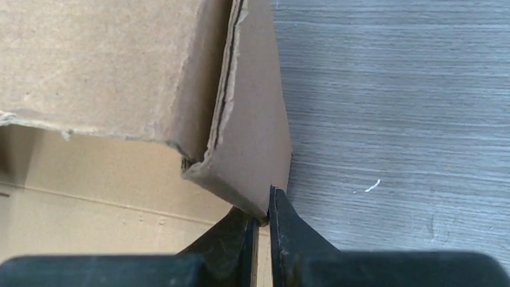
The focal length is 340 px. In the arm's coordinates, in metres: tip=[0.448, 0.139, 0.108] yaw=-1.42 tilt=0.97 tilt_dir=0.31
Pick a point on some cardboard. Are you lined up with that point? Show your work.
Cardboard: at (134, 39)
Spot straight below the gripper: (294, 187)
Error right in the picture ≈ -0.007 m
Error up in the picture ≈ 0.035 m
Picture right, in the arm's axes = (cos(yaw), sin(yaw)) = (cos(-1.42), sin(-1.42)) = (0.150, -0.989)
Picture up, in the arm's axes = (-sin(yaw), cos(yaw)) = (0.989, 0.150)
Move = error right * picture right + error up * picture up = -0.007 * (0.150, -0.989) + 0.035 * (0.989, 0.150) = (0.034, 0.012) m
New position = tip + move = (0.448, 0.139) + (0.034, 0.012) = (0.482, 0.151) m
Distance to move = sqrt(0.034^2 + 0.012^2) = 0.036 m
Lined up (within 0.02 m)? 0.036 >= 0.02, so no
